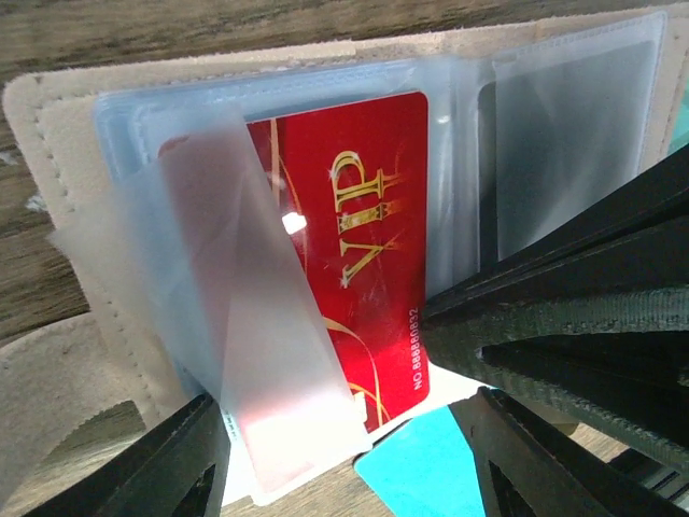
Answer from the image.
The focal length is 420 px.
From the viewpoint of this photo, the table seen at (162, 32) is 7 centimeters away.
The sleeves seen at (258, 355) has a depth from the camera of 9 centimeters.
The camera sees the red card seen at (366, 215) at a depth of 9 centimeters.
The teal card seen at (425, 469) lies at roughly 15 centimeters from the camera.
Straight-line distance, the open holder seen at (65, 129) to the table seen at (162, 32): 2 centimeters.
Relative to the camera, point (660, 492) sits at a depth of 26 centimeters.
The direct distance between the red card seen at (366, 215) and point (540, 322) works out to 4 centimeters.
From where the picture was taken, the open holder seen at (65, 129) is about 7 centimeters away.
